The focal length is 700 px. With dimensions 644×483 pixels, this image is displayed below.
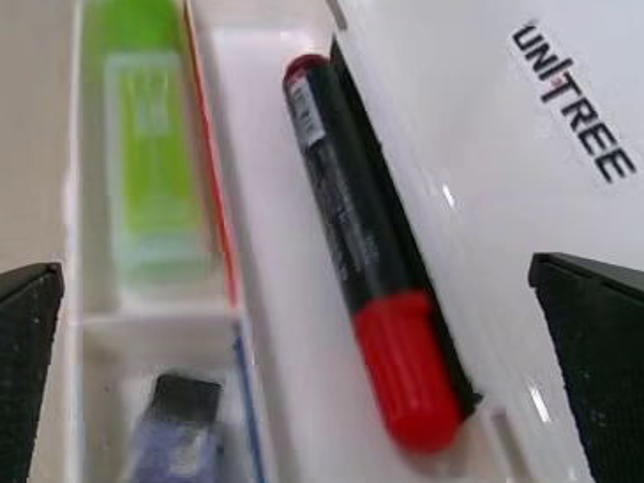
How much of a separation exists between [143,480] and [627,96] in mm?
130

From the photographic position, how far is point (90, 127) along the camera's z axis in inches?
7.62

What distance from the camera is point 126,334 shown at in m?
0.161

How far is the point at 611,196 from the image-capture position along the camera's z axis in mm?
158

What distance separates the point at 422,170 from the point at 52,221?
4.12 inches

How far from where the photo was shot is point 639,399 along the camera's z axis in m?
0.081

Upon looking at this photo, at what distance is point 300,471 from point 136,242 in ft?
0.223

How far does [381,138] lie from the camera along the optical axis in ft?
0.659

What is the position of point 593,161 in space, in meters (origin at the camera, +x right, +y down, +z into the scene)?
(0.060, -0.018, 0.163)

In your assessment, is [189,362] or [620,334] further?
[189,362]

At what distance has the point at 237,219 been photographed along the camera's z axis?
200 mm

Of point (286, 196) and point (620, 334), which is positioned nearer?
point (620, 334)

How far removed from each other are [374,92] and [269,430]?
0.105 m

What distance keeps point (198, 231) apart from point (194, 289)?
0.050 feet

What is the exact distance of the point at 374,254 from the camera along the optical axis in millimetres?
175

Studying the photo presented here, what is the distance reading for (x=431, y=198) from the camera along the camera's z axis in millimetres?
191

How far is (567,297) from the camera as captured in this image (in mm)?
99

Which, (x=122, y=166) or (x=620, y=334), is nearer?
(x=620, y=334)

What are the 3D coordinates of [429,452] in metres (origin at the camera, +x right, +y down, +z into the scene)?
(0.023, 0.046, 0.157)

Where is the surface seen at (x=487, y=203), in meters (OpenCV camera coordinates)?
(0.041, -0.010, 0.182)
